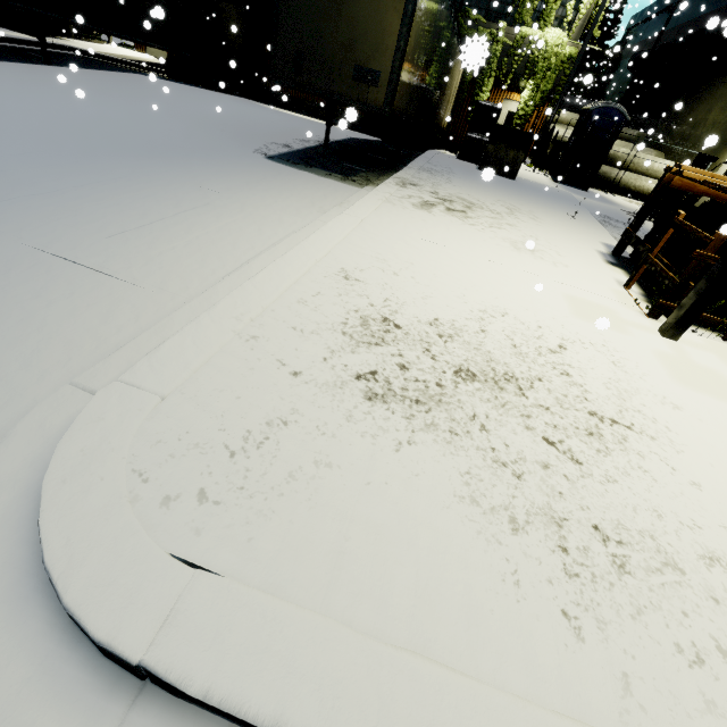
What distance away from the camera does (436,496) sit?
6.66ft

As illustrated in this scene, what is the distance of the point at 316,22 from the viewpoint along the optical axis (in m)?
6.80

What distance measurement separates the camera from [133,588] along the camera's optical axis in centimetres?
139

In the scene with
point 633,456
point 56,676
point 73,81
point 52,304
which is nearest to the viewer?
point 56,676

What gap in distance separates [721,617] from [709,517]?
2.34 ft

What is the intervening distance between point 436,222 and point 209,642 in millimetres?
6361

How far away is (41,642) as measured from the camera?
138 centimetres

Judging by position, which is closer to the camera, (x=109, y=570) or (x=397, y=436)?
(x=109, y=570)

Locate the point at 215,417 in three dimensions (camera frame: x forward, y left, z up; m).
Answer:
(2.12, 0.86, -0.31)

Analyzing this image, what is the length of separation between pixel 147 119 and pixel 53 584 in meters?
10.9

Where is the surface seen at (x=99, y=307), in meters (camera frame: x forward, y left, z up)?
(3.08, 2.24, 0.48)

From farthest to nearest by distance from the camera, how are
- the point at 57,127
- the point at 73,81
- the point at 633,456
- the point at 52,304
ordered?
the point at 73,81
the point at 57,127
the point at 52,304
the point at 633,456

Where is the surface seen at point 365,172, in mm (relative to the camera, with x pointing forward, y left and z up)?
(9531, -45, 5019)

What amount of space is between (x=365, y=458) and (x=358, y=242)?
3.41 m

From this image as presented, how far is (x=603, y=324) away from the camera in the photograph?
13.3 ft

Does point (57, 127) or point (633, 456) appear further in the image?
point (57, 127)

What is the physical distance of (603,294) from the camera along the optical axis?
5.25m

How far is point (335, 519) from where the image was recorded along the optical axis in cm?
181

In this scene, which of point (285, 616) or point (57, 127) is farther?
point (57, 127)

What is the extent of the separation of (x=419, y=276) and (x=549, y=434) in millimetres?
2402

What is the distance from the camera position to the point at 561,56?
16.9 meters

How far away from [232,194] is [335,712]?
6.48 metres

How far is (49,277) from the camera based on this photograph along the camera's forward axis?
3246 mm
